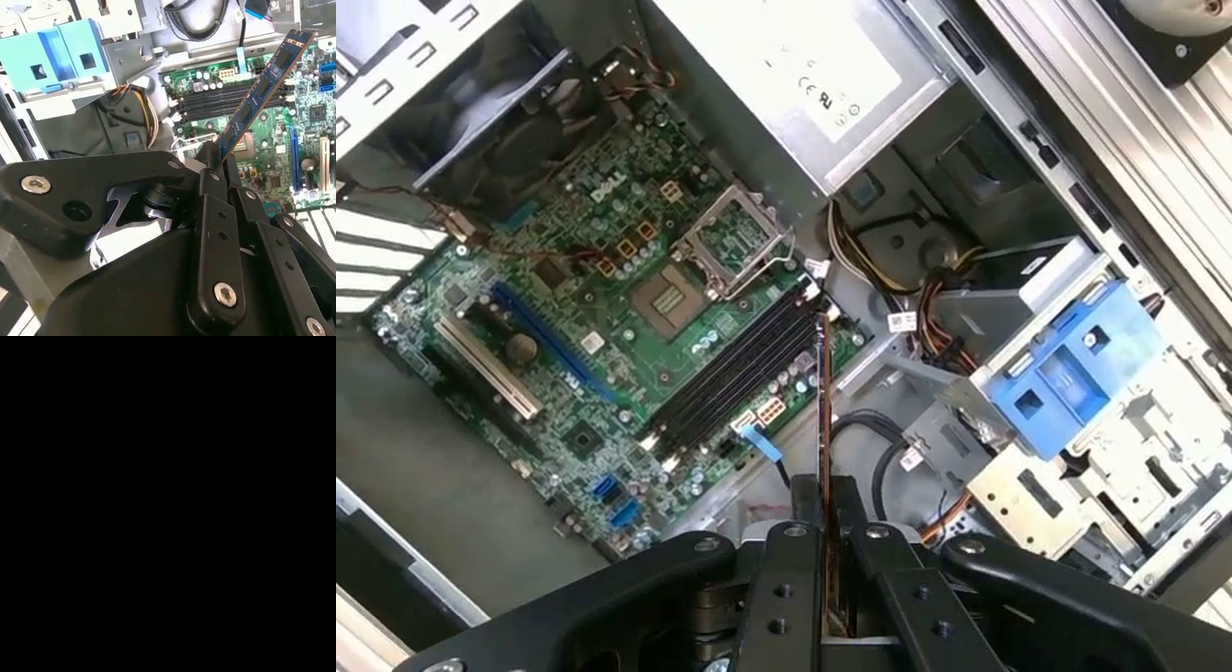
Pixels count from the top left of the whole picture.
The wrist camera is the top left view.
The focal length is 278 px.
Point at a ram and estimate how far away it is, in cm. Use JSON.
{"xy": [264, 88], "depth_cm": 13.6}
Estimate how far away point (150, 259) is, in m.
0.07
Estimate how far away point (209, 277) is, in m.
0.07
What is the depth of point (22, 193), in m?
0.07
